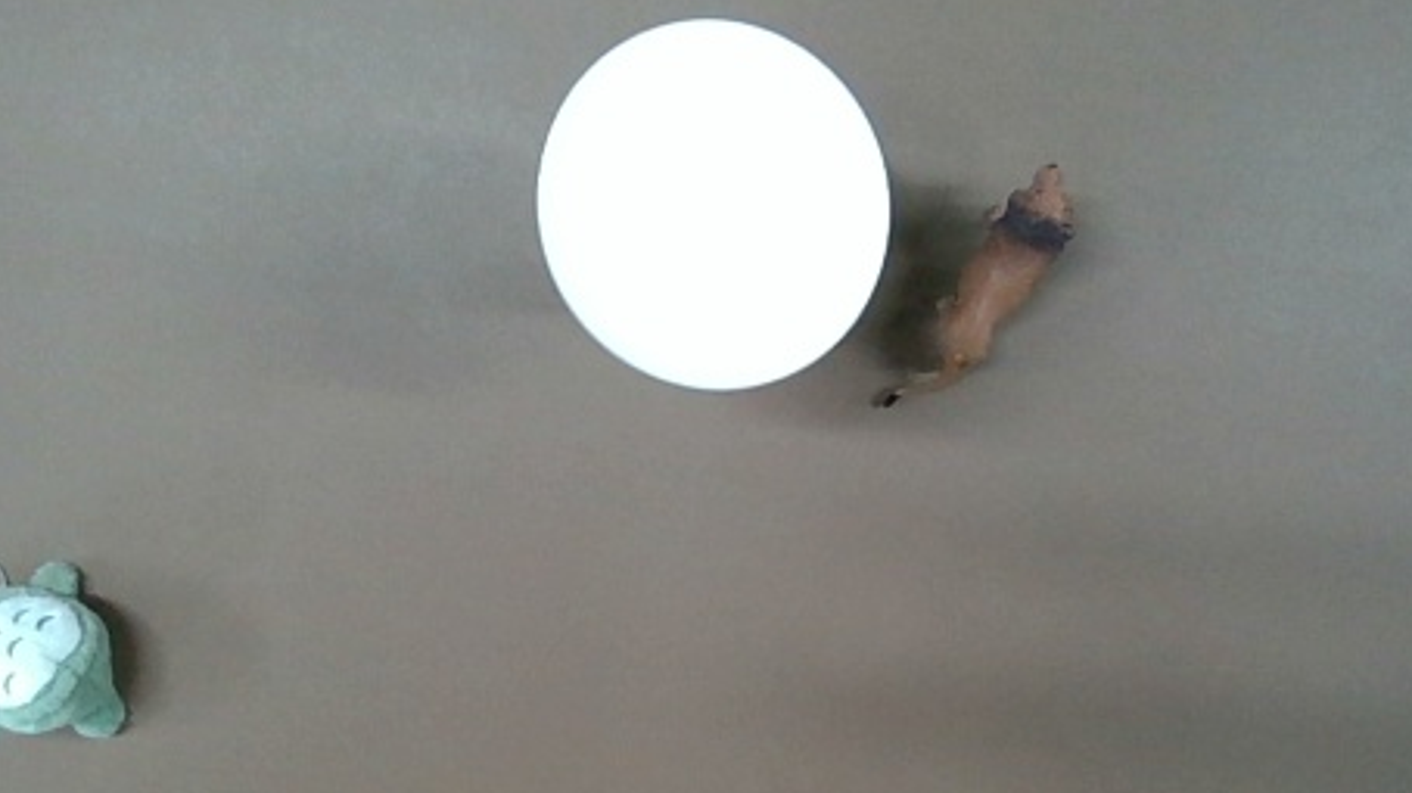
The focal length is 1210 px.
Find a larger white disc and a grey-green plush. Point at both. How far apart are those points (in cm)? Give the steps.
Larger white disc: at (710, 203), depth: about 38.6 cm
Grey-green plush: at (20, 657), depth: about 61.3 cm
Difference in the image plane: about 38.5 cm
Depth difference = 61.3 - 38.6 = 22.7 cm
Straight-line distance = sqrt(difference in the image plane^2 + depth difference^2) = sqrt(38.5^2 + 22.7^2) = 44.7 cm
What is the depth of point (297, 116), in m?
0.603
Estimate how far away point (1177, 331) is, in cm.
60.0
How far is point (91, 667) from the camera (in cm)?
63.9
